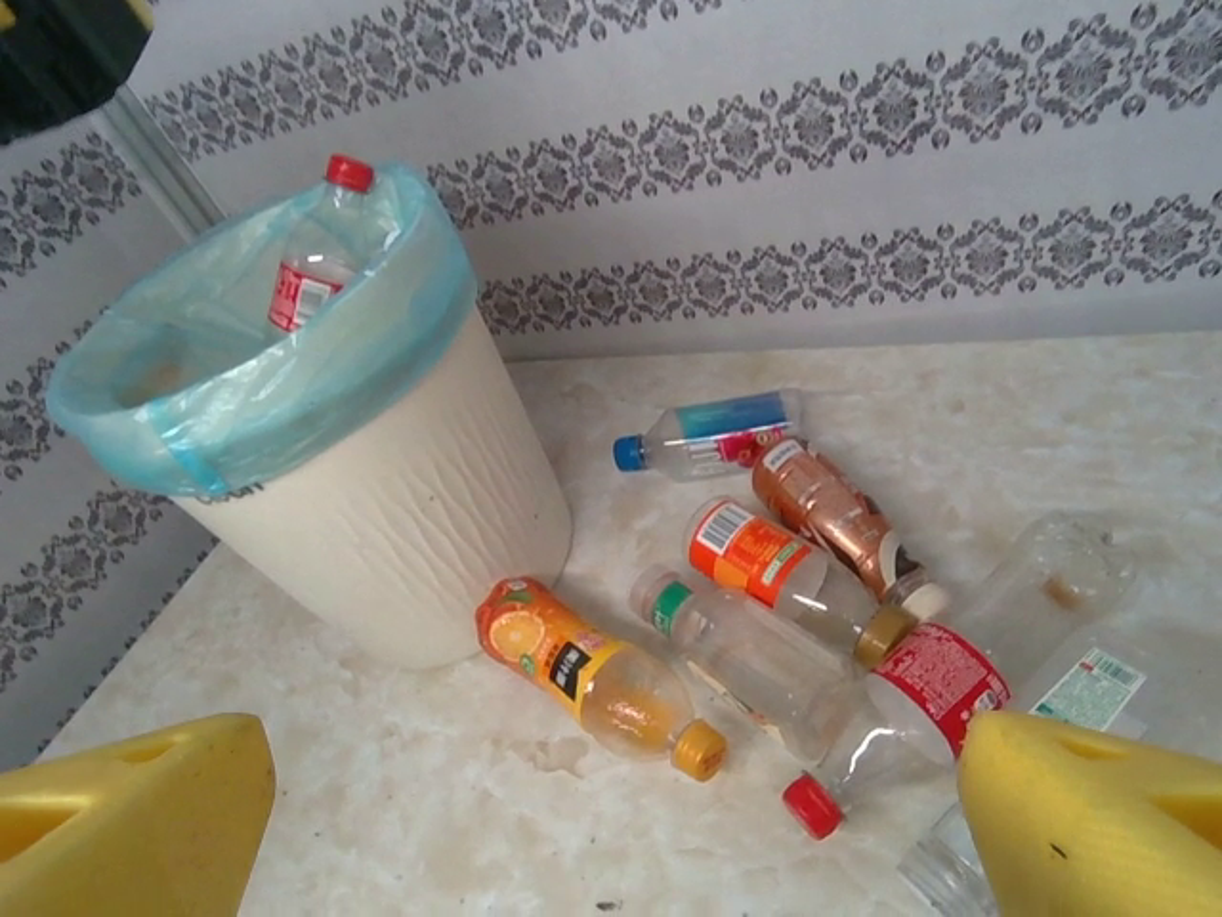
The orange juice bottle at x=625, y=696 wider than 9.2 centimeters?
no
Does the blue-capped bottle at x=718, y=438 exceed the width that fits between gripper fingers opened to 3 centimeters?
yes
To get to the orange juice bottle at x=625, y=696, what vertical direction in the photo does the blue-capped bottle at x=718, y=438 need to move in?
down
